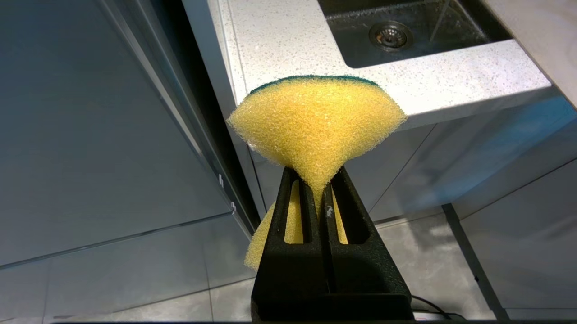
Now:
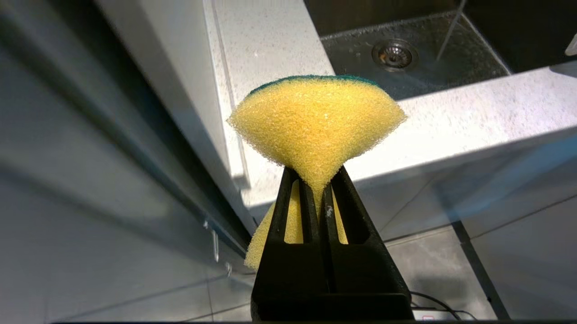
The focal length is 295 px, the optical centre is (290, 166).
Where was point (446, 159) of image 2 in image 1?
[434, 112]
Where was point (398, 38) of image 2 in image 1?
[394, 20]
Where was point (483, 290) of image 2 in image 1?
[470, 269]
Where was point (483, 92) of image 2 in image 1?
[469, 56]
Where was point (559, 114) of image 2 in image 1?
[536, 76]
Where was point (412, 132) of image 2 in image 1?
[403, 88]
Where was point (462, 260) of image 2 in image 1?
[451, 241]
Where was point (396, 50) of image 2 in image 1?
[391, 32]
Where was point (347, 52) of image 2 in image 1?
[346, 33]
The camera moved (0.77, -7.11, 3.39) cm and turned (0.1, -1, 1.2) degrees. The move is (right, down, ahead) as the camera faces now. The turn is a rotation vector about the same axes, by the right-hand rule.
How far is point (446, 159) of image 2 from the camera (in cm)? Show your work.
Same point in image 1: (434, 112)
Lens distortion: small
Corrected for the turn = (434, 112) rotated by (-0.1, 1, -1.2) degrees = (439, 109)
Parallax in y = 109 - 159 = -50 px
Pixels from centre = 109 - 166 = -57 px
Depth = (focal length · move down - pixels from centre · move ahead) / parallax = (295 · (-7.11) - (-57) · 3.39) / (-50) = (-2097.45 - (-193.23)) / (-50) = -1904.22 / (-50) = 38.1 cm
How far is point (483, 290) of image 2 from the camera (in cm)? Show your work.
Same point in image 1: (470, 269)
Lens distortion: small
Corrected for the turn = (470, 269) rotated by (-0.1, 1, -1.2) degrees = (479, 267)
Parallax in y = 267 - 290 = -23 px
Pixels from centre = 267 - 166 = 101 px
Depth = (focal length · move down - pixels from centre · move ahead) / parallax = (295 · (-7.11) - 101 · 3.39) / (-23) = (-2097.45 - 342.39) / (-23) = -2439.84 / (-23) = 106.1 cm
